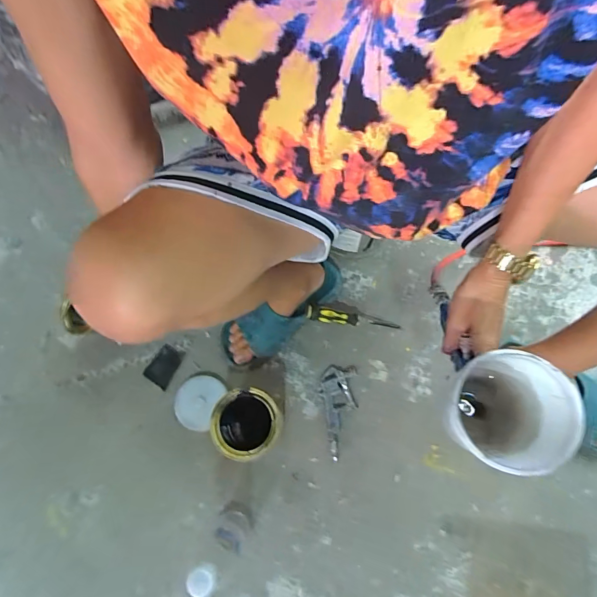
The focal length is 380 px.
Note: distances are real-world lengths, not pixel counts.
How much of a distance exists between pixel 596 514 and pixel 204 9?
874 mm

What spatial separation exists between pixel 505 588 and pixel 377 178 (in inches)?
27.76

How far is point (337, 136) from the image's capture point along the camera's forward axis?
0.238 m

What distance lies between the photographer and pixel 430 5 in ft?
0.581

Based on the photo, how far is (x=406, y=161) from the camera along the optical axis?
0.274 m

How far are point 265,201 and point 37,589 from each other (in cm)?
74.1

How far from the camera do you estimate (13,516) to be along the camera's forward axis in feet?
2.144

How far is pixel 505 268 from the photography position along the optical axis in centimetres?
40.0

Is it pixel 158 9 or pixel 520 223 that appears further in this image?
pixel 520 223

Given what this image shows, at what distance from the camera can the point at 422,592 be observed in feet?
2.040

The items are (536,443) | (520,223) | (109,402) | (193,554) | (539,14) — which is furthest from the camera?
(109,402)

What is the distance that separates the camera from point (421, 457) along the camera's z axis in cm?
67.8

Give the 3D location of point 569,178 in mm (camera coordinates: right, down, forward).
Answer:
(249, -111, 350)

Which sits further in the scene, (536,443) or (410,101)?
(536,443)

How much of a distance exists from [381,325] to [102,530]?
2.013ft

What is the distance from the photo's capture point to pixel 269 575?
63.3 centimetres

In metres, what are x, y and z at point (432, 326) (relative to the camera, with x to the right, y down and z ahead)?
(0.264, 0.056, 0.747)

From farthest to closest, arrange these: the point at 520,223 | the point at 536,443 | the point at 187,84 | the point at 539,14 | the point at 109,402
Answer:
the point at 109,402
the point at 520,223
the point at 536,443
the point at 187,84
the point at 539,14

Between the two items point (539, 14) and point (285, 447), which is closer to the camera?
point (539, 14)

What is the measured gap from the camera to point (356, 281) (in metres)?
0.775

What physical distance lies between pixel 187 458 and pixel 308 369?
272 millimetres

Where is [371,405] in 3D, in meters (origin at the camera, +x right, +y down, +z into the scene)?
(0.137, 0.200, 0.708)

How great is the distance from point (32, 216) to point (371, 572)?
95.1 centimetres
